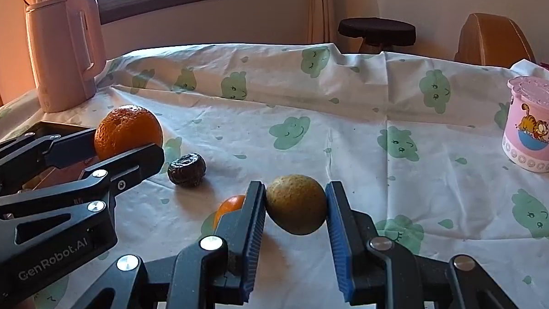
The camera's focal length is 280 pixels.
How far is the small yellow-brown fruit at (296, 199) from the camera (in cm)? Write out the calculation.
True span ≈ 2.5 cm
Endpoints: (296, 174), (297, 235)
Apparent span = √((297 - 296)² + (235 - 174)²) = 61 px
Distance from the camera = focal length × true span / apparent span = 280 × 2.5 / 61 = 11.5 cm
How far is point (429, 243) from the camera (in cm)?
17.4
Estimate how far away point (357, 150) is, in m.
0.284
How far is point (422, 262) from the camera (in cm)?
6.9
